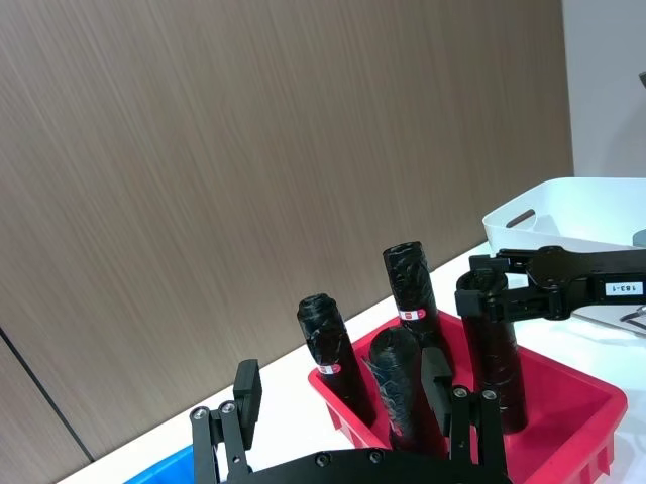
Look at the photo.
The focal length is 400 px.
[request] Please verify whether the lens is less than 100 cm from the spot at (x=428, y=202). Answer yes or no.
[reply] Yes
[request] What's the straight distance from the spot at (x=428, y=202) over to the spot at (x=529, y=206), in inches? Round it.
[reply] Roughly 6 in in a straight line.
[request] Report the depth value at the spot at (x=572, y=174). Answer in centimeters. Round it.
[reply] 82 cm from the camera.
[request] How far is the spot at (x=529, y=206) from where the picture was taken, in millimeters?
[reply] I'd estimate 640 mm.
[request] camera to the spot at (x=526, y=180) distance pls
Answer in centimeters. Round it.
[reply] It's roughly 77 cm from the lens.
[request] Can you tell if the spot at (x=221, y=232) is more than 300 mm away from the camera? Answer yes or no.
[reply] Yes
